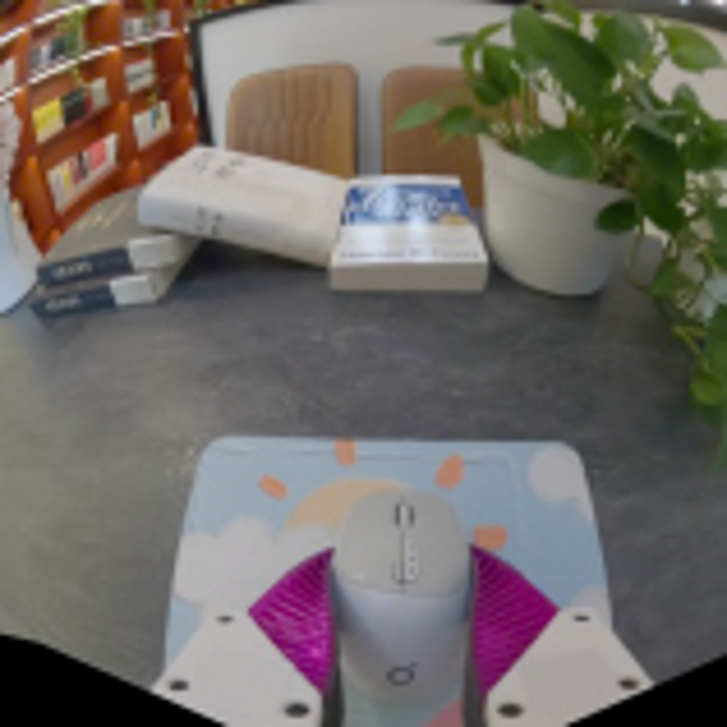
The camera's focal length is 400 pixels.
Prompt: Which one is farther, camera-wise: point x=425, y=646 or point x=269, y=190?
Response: Probably point x=269, y=190.

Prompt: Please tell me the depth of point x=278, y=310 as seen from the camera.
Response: That's 35.3 centimetres.

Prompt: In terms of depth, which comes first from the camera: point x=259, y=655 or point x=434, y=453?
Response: Pretty sure it's point x=259, y=655.

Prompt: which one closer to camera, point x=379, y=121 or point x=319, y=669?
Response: Point x=319, y=669 is closer to the camera.

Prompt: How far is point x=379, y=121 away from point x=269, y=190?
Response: Best guess: 100.5 centimetres.

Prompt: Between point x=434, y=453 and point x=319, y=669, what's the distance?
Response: It's about 18.4 centimetres.

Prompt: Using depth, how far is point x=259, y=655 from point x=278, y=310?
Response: Best guess: 30.5 centimetres.

